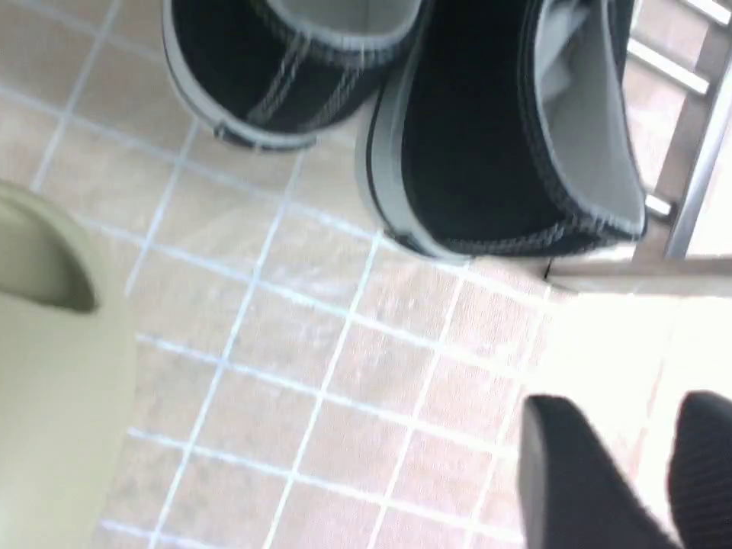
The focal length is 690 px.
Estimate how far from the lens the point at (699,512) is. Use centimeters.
Estimated at 11.5 centimeters.

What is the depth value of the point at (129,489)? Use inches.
Around 11.2 inches.

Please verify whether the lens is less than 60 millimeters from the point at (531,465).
No.

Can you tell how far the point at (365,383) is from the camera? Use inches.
12.6 inches.

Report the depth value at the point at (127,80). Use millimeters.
The point at (127,80) sits about 297 millimeters away.

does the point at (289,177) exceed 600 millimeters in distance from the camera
No.

